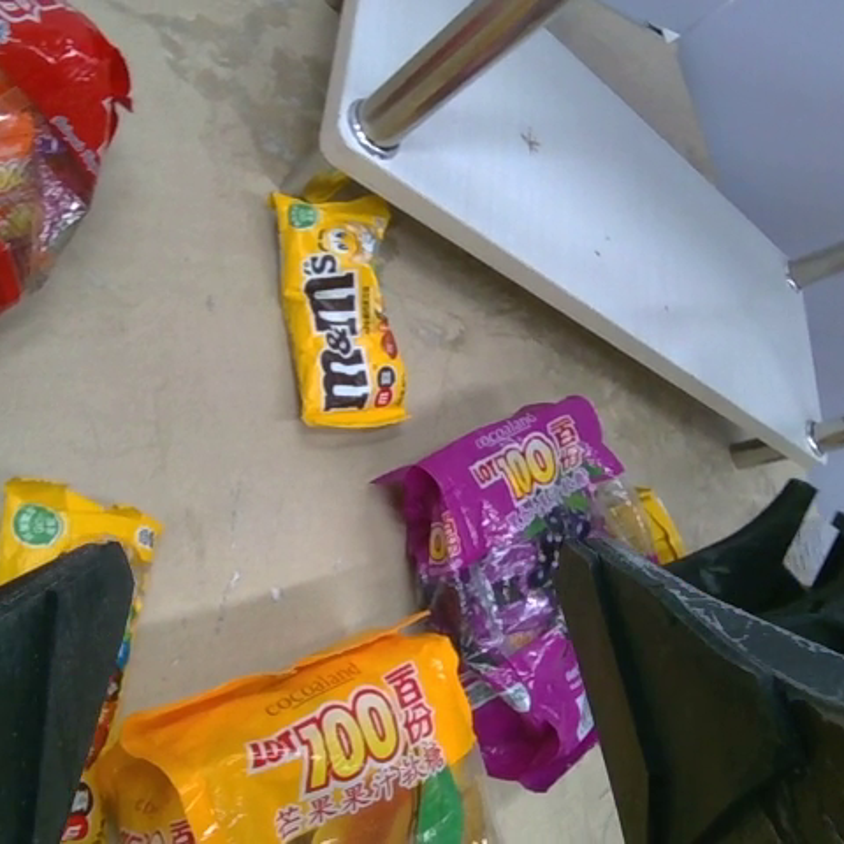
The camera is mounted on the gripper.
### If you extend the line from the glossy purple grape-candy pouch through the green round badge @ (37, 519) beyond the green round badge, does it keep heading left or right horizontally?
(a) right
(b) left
b

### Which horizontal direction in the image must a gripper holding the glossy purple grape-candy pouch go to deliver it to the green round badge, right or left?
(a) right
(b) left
b

